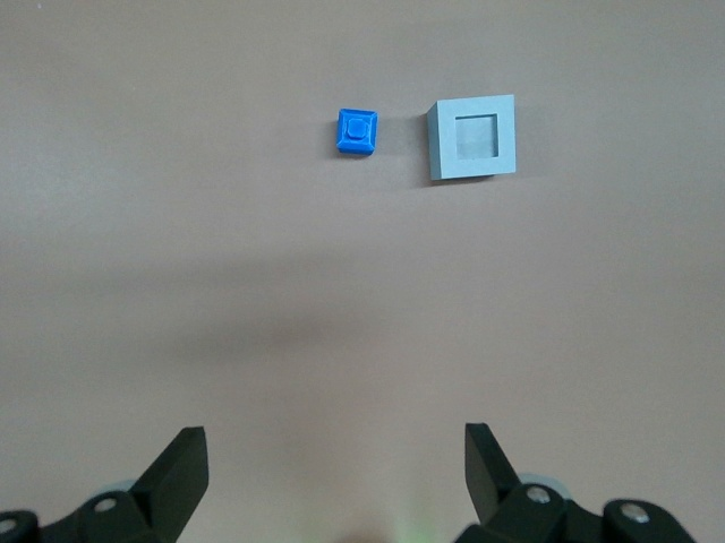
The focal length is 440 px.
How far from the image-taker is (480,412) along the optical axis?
2.156 feet

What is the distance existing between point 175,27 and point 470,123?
0.399 m

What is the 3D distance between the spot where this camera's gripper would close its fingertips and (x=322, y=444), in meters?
0.552

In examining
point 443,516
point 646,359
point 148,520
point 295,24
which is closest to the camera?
point 148,520

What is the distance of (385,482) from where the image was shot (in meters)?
0.676

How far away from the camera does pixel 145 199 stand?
595 mm

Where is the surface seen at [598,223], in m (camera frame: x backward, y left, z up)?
(-0.611, -0.325, 0.069)

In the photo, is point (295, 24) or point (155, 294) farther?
point (155, 294)

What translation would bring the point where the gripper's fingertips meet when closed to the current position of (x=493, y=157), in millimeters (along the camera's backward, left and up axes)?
(-367, -160, 191)

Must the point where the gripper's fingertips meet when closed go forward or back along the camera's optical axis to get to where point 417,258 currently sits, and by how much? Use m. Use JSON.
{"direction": "forward", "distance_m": 0.460}

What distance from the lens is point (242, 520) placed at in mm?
684

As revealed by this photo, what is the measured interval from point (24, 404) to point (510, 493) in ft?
2.570

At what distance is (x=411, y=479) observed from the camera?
67.6 cm

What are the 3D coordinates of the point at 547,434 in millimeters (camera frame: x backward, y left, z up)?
(-666, -276, -251)

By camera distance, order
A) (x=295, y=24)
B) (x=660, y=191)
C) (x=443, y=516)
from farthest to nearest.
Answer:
1. (x=443, y=516)
2. (x=660, y=191)
3. (x=295, y=24)

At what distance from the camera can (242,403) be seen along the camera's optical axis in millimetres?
649

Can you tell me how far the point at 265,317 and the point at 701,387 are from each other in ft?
2.181

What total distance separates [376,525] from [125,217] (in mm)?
600

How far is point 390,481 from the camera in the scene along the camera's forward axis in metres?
0.676

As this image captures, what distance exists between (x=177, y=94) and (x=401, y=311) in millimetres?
422

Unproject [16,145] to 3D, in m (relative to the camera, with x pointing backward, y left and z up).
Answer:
(-0.579, 0.471, 0.170)

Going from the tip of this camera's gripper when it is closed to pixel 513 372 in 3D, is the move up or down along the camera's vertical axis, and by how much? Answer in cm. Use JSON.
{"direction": "down", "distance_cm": 9.6}

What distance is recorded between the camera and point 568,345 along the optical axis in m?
0.639

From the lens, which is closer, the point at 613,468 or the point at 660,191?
the point at 660,191

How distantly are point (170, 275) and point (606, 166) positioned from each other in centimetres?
62.7

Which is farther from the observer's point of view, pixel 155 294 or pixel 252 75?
pixel 155 294

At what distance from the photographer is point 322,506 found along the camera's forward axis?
0.682 metres
